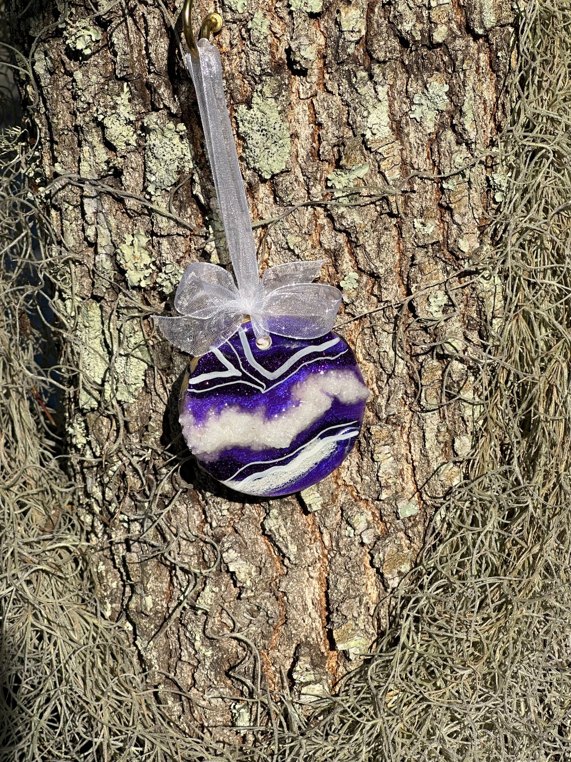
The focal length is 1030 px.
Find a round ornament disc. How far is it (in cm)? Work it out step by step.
Location: (273, 411)
Opposite edges: (183, 432), (368, 389)
Size in pixels = √((368 - 183)² + (432 - 389)²) = 190 px
Actual size ≈ 8.0 cm
Distance from the camera = focal length × actual size / size in pixels = 1030 × 8.0 / 190 = 43.4 cm
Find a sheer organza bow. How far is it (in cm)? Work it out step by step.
Location: (212, 281)
Opposite edges: (198, 41), (258, 336)
Size in pixels = √((258 - 198)² + (336 - 41)²) = 301 px
Actual size ≈ 12.7 cm
Distance from the camera = focal length × actual size / size in pixels = 1030 × 12.7 / 301 = 43.5 cm
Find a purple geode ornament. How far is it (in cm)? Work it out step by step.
Location: (269, 358)
Opposite edges: (189, 4), (288, 491)
Size in pixels = √((288 - 189)² + (491 - 4)²) = 497 px
Actual size ≈ 21.1 cm
Distance from the camera = focal length × actual size / size in pixels = 1030 × 21.1 / 497 = 43.7 cm
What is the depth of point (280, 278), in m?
0.44
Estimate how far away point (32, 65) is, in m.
0.44
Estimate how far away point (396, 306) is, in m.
0.45
